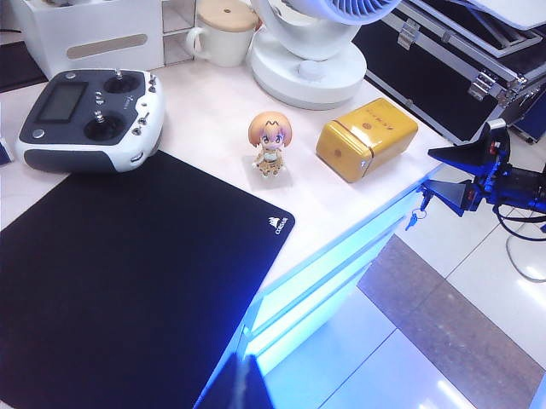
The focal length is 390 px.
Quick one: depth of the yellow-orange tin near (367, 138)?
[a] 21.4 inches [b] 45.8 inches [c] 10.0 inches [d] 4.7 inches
[a] 21.4 inches
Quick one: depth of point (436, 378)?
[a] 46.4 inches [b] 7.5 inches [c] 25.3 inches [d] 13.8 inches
[a] 46.4 inches
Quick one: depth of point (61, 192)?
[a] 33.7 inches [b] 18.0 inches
[b] 18.0 inches
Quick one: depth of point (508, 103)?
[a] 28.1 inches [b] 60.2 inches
[b] 60.2 inches
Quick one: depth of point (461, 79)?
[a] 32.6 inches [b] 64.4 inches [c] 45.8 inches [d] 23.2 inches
[b] 64.4 inches
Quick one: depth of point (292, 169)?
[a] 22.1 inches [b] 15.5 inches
[a] 22.1 inches
